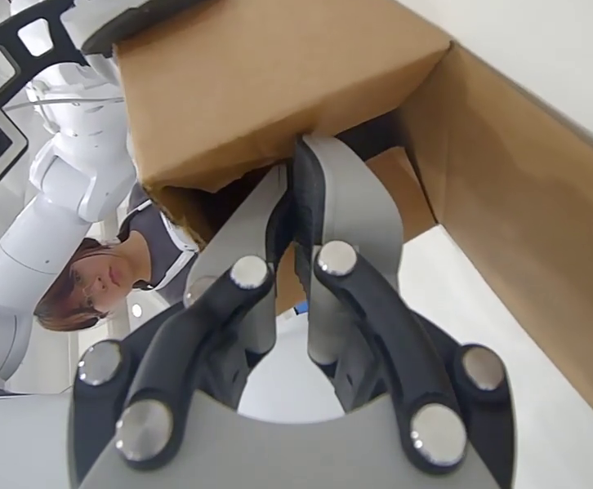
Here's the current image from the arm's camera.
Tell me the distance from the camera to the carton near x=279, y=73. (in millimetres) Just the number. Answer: 102
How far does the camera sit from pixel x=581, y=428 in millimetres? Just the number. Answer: 130
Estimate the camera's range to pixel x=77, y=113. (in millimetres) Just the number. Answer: 350
